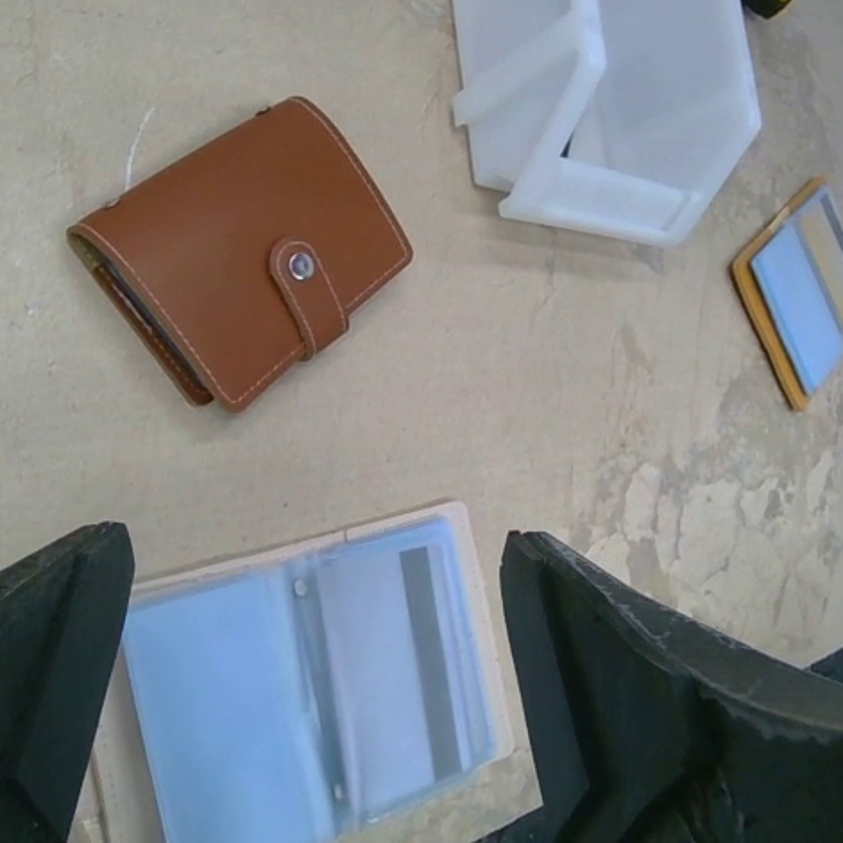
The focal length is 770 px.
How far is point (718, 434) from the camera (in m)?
0.431
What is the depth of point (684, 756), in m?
0.072
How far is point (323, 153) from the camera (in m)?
0.282
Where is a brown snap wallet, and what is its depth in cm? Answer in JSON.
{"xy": [246, 247], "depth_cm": 25.9}
